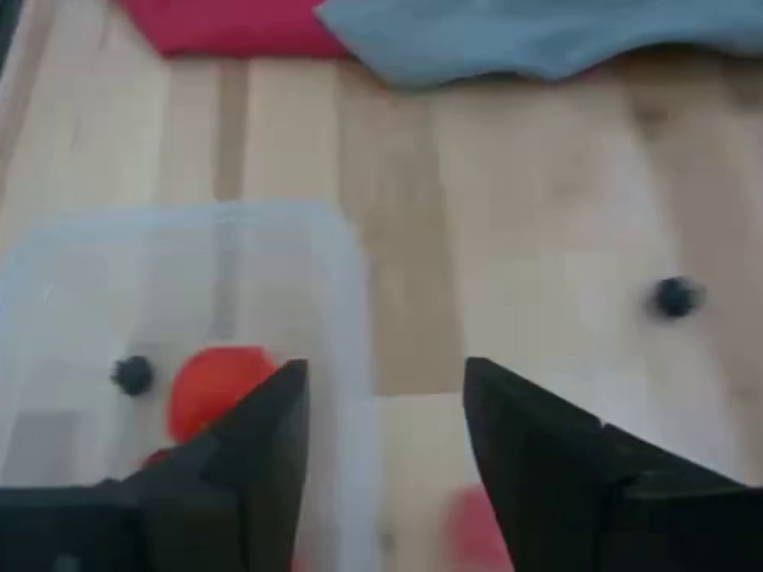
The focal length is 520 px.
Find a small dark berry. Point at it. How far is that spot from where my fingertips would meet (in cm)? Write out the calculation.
Where the fingertips would meet: at (389, 377), depth ≈ 10.9 cm
Small dark berry: at (676, 296), depth ≈ 18.8 cm
Forward = object depth − fingertip depth = 18.8 − 10.9 = 7.9 cm
Right of the fingertips ≈ 11.3 cm
Down from the fingertips ≈ -1.6 cm
Straight-line distance = √(forward² + right² + down²) = √(7.9² + 11.3² + (-1.6)²) = 13.9 cm
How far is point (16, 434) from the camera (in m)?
0.199
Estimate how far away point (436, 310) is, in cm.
20.3
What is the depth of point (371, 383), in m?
0.195
